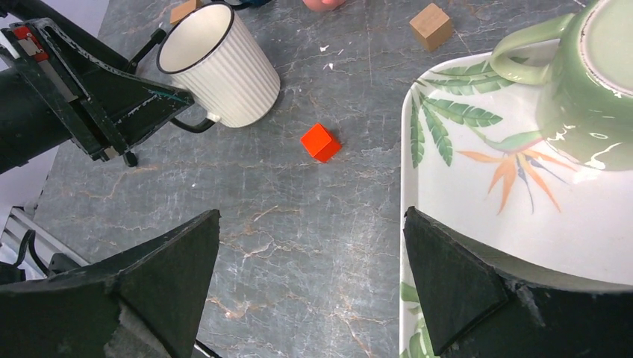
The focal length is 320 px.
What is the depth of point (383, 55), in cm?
31.8
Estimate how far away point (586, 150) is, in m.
0.202
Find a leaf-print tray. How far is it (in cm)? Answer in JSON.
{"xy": [487, 178], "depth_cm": 25.1}
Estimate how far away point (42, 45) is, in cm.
20.6
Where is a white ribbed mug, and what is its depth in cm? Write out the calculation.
Location: (214, 61)
Edges: (188, 90), (257, 44)
Size in pixels = √((257 − 188)² + (90 − 44)²) = 83 px
True size ≈ 7.9 cm
Distance from the camera = focal length × true size / size in pixels = 320 × 7.9 / 83 = 30.5 cm
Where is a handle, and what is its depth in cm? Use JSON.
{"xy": [531, 74], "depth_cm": 24.4}
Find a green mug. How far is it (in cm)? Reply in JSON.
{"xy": [585, 98], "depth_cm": 16.4}
